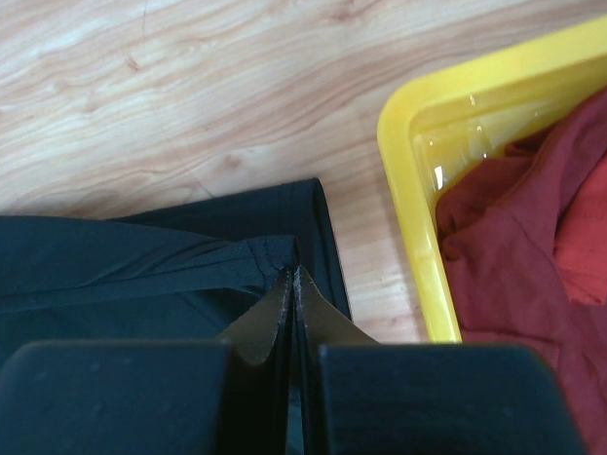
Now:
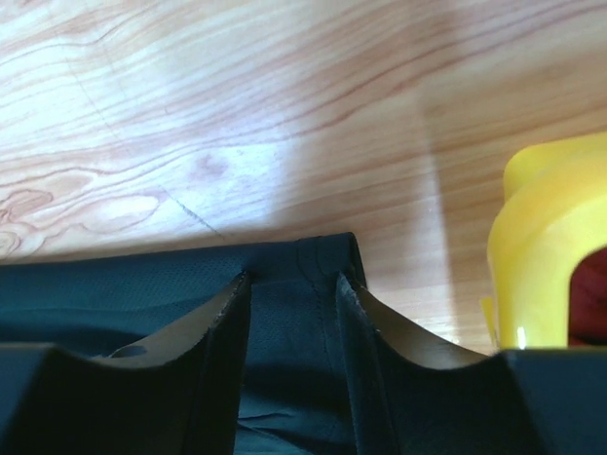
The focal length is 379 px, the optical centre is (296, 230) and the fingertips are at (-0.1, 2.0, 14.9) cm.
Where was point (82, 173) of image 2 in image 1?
[143, 174]
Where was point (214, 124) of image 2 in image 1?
[235, 134]
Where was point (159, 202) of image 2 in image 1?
[193, 190]
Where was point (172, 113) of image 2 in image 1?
[210, 129]
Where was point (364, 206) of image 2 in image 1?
[327, 181]
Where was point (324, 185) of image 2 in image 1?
[303, 169]
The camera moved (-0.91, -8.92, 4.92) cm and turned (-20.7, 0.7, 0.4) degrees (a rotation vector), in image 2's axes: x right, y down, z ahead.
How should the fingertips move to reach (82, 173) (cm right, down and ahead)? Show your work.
Match in image 1: (143, 174)
Lens distortion: small
Without the rotation = (143, 174) rotated by (20.7, -0.7, -0.4) degrees = (116, 20)
Parallax in y = 20 − 173 = -153 px
Pixels from centre = 20 − 230 = -210 px
Depth = (focal length × move down − pixels from centre × move ahead) ÷ parallax = (379 × (-8.92) − (-210) × 4.92) ÷ (-153) = (-3380.68 − (-1033.2)) ÷ (-153) = -2347.48 ÷ (-153) = 15.3 cm
Right of the camera = (x − centre x) × depth ÷ focal length = (82 − 296) × 15.3 ÷ 379 = -8.6 cm
Down from the camera = (y − centre y) × depth ÷ focal length = (173 − 230) × 15.3 ÷ 379 = -2.3 cm
From the fingertips = (right, down, depth) − fingertips = (-8.6, -2.3, 15.3) − (-0.1, 2.0, 14.9) = (-8.5, -4.3, 0.4) cm
Would closing now pinch that exact spot? no
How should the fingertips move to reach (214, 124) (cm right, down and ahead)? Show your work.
Match in image 1: (235, 134)
Lens distortion: small
Without the rotation = (235, 134) rotated by (20.7, -0.7, -0.4) degrees = (217, -34)
Parallax in y = -34 − 124 = -158 px
Pixels from centre = -34 − 230 = -264 px
Depth = (focal length × move down − pixels from centre × move ahead) ÷ parallax = (379 × (-8.92) − (-264) × 4.92) ÷ (-158) = (-3380.68 − (-1298.88)) ÷ (-158) = -2081.8 ÷ (-158) = 13.2 cm
Right of the camera = (x − centre x) × depth ÷ focal length = (214 − 296) × 13.2 ÷ 379 = -2.9 cm
Down from the camera = (y − centre y) × depth ÷ focal length = (124 − 230) × 13.2 ÷ 379 = -3.7 cm
From the fingertips = (right, down, depth) − fingertips = (-2.9, -3.7, 13.2) − (-0.1, 2.0, 14.9) = (-2.8, -5.7, -1.7) cm
Would closing now pinch that exact spot? no
